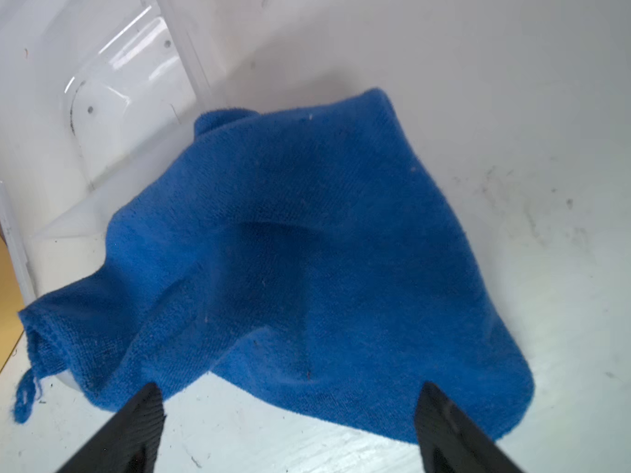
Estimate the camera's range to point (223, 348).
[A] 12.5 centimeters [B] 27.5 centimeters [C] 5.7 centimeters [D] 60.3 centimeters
A
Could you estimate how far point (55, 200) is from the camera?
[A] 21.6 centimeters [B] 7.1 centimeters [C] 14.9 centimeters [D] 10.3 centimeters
A
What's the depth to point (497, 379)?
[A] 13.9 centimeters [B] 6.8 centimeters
A
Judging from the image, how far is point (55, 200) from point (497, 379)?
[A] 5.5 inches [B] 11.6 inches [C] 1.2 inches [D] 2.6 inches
B
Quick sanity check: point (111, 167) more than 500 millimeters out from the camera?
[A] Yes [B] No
B
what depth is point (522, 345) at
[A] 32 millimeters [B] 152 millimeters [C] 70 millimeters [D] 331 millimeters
B
